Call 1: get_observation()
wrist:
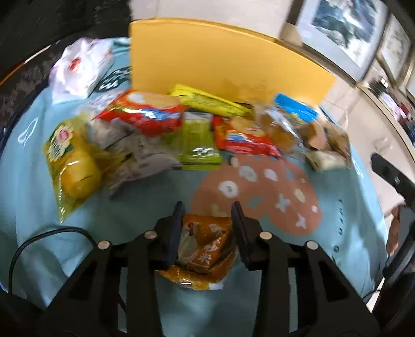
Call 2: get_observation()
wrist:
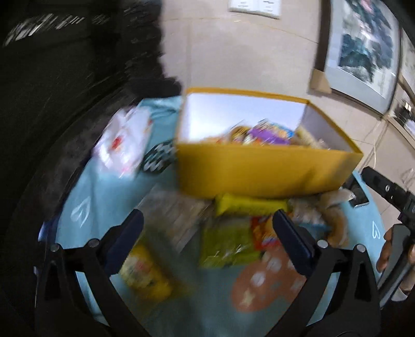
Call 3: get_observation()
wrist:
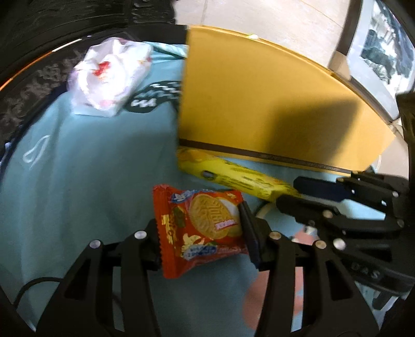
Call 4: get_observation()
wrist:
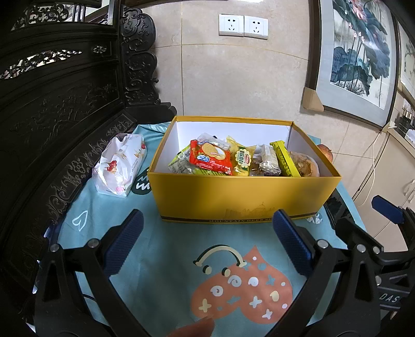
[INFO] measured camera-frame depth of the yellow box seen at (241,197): 23.1 cm
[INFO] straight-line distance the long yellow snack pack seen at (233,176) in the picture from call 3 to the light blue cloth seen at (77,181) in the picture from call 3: 15.2 cm
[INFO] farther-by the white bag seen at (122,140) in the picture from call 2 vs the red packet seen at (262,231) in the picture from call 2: 7.3 cm
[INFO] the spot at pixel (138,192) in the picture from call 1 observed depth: 13.1 cm
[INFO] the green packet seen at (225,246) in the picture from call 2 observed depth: 18.7 cm
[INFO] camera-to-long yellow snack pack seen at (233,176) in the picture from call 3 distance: 13.3 cm
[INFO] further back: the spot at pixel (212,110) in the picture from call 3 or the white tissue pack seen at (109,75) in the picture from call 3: the white tissue pack seen at (109,75) in the picture from call 3
